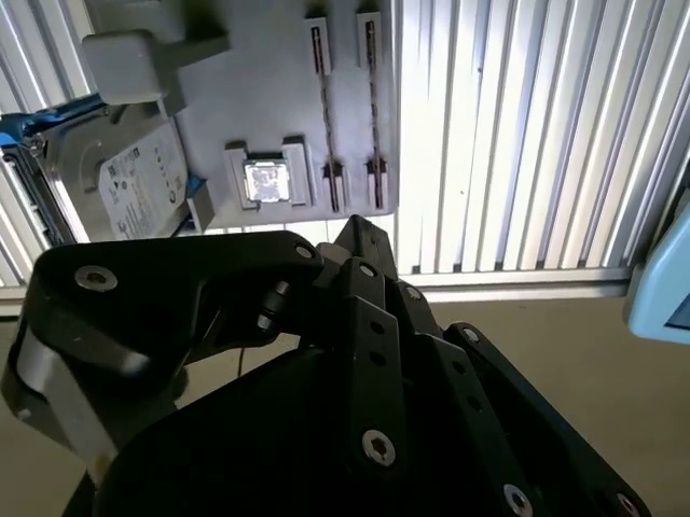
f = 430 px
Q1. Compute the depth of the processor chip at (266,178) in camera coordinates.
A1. about 0.346 m

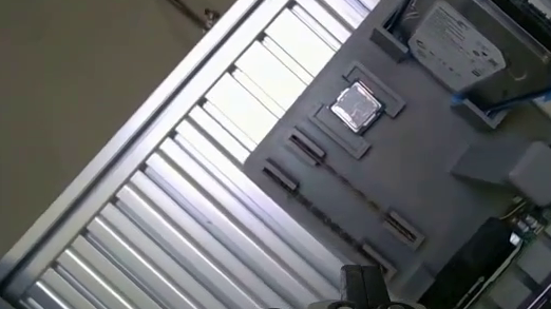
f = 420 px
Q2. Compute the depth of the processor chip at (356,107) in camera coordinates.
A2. about 0.354 m

